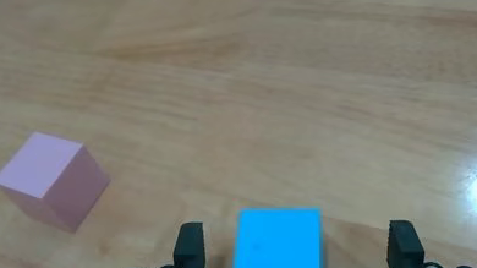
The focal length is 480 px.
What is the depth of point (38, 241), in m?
0.22
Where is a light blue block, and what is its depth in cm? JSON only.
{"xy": [278, 261], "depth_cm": 16.3}
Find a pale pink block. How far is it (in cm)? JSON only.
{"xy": [51, 180], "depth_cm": 20.5}
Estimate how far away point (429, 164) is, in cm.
21.6
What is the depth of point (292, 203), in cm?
21.4
